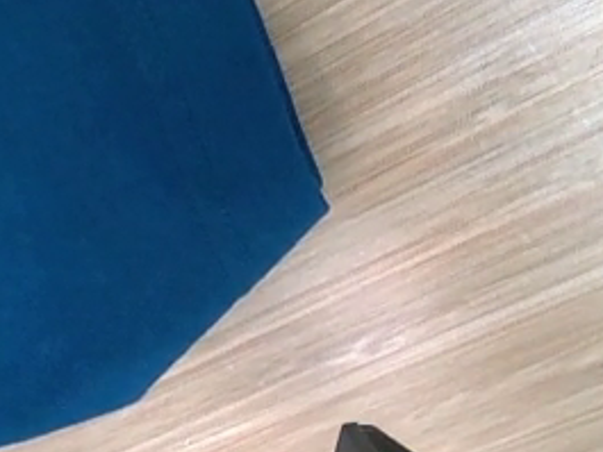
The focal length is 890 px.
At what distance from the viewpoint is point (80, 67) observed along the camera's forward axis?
0.187 m

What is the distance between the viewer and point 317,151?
19.6cm

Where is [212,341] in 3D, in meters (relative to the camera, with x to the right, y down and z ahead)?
(-0.021, 0.028, 0.212)

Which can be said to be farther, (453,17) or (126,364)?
(126,364)

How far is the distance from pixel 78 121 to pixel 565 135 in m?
0.101

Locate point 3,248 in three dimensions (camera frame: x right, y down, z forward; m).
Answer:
(-0.070, 0.005, 0.203)

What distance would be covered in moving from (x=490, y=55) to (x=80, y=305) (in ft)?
0.343

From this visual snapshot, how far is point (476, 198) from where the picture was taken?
200 millimetres

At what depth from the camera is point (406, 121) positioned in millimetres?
194

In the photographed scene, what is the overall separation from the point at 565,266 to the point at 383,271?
3.9cm

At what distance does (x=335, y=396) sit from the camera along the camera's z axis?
21.7 cm

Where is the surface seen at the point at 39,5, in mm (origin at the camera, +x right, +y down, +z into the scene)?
(-54, -45, 183)

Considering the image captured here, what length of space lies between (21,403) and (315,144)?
99mm

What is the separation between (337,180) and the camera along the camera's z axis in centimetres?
19.8

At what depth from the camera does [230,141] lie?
0.193 meters

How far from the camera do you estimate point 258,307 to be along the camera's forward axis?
0.209 meters

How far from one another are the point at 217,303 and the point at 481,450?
0.075m

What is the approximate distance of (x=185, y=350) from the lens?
8.32 inches

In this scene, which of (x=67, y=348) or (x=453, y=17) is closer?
(x=453, y=17)
